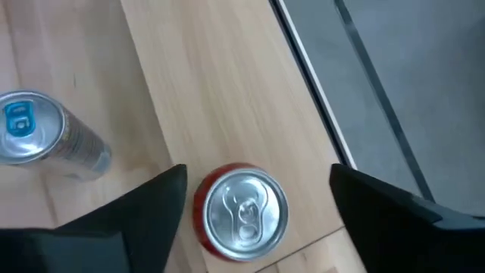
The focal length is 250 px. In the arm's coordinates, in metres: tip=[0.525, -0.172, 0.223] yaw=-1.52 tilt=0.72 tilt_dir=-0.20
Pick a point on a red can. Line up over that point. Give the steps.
Red can: at (242, 211)
Going straight down, the gripper lands at: (243, 188)
Offset right in the image: about -0.001 m
Offset up in the image: about -0.014 m
Image right, in the arm's axes = (cos(yaw), sin(yaw)) = (cos(-1.52), sin(-1.52)) = (0.051, -0.999)
Image up, in the arm's axes = (-sin(yaw), cos(yaw)) = (0.999, 0.051)
Move = offset right * image right + offset up * image up = -0.001 * (0.051, -0.999) + (-0.014) * (0.999, 0.051) = (-0.014, 0.000) m
Goal = tip + move = (0.525, -0.172) + (-0.014, 0.000) = (0.511, -0.172) m
Distance to move = sqrt((-0.014)^2 + 0.000^2) = 0.014 m
Lined up to begin with (within 0.02 m)? 0.014 < 0.02, so yes
